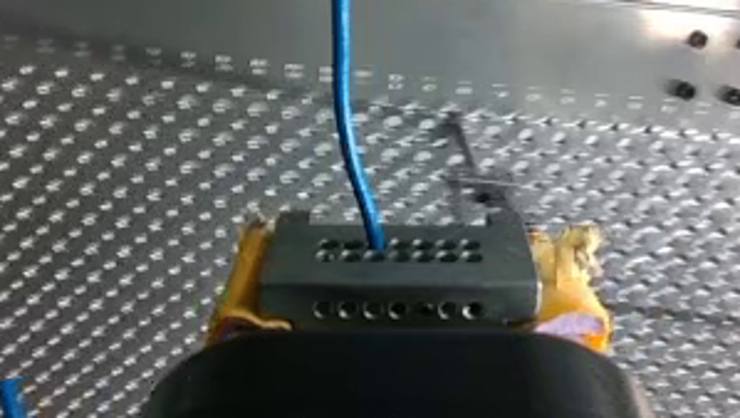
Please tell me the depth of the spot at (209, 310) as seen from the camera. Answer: approx. 0.492 m
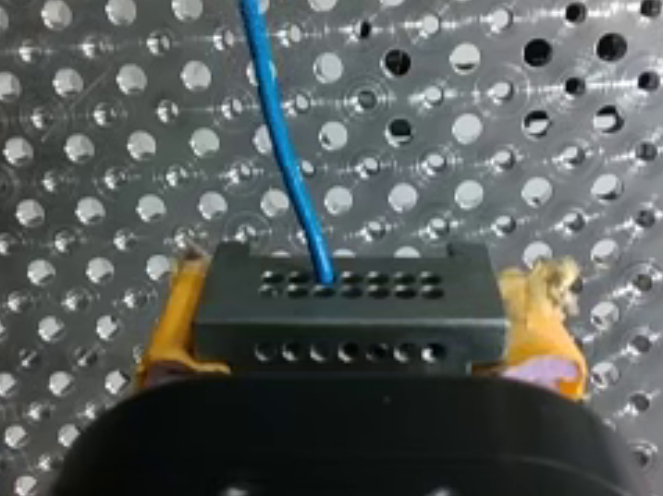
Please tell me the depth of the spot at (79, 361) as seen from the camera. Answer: approx. 0.286 m
